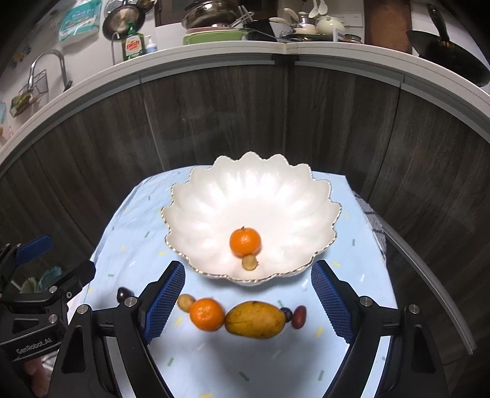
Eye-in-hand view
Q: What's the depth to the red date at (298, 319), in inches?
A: 8.1in
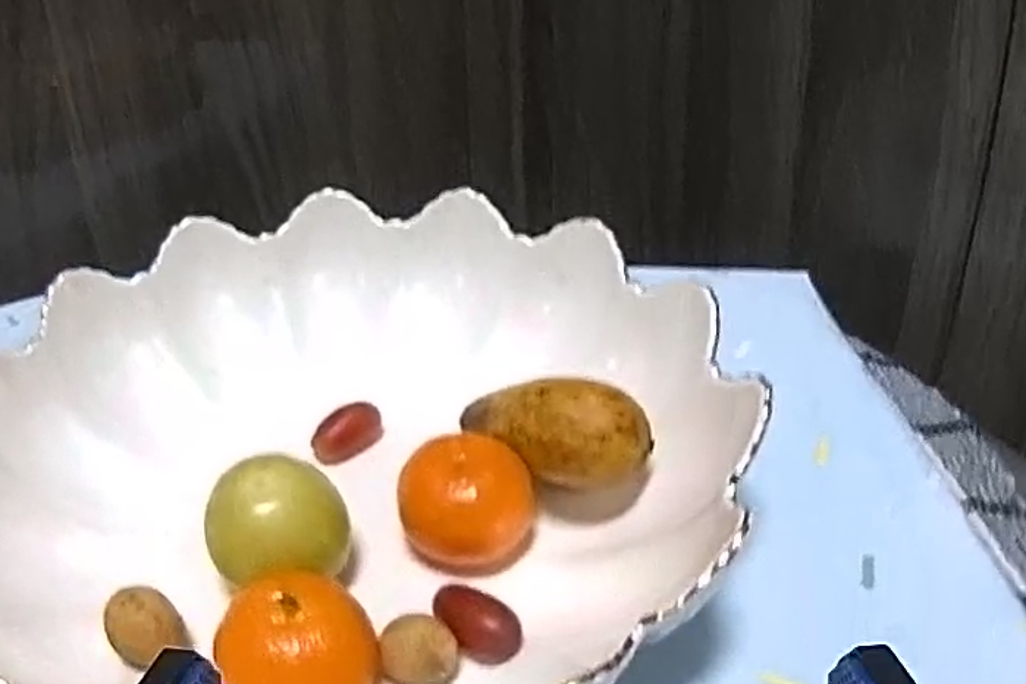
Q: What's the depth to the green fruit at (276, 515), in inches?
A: 10.7in
